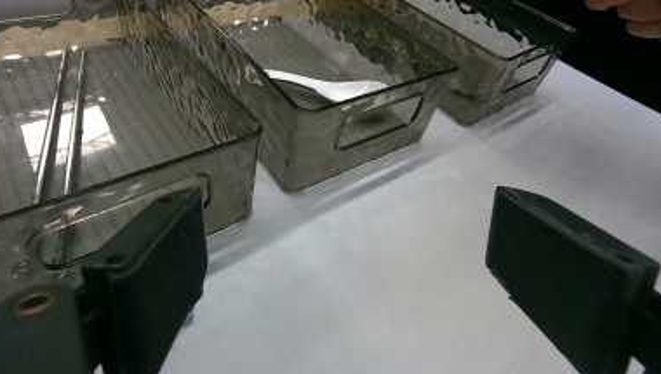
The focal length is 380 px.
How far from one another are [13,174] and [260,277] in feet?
0.581

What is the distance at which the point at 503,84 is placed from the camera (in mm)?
359

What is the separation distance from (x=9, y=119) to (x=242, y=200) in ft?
0.642

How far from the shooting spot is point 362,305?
229 mm

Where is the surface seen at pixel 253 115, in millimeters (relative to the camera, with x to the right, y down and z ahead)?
(-43, -40, 209)

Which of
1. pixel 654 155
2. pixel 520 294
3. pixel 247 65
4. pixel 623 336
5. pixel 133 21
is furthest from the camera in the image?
pixel 654 155

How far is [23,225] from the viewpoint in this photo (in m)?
0.147

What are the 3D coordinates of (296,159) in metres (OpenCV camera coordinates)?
(-0.023, -0.019, 0.251)

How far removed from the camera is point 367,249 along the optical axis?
0.257 m

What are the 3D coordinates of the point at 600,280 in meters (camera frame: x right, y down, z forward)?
(0.048, 0.017, 0.068)

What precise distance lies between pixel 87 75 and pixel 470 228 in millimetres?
344

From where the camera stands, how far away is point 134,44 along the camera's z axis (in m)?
0.336

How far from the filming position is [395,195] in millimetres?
296

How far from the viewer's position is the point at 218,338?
0.653 ft

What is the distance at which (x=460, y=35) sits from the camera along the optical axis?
0.342 metres

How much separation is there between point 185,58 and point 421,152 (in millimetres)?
208

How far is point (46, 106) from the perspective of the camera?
0.285 m

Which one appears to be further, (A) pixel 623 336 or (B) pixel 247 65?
(B) pixel 247 65

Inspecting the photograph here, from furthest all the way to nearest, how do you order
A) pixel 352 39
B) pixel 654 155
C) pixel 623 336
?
pixel 654 155, pixel 352 39, pixel 623 336

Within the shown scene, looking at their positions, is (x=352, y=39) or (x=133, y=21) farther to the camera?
(x=352, y=39)

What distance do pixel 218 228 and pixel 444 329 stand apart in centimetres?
15.2

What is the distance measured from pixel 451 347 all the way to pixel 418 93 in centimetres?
17.4

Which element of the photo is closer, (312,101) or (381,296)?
(381,296)
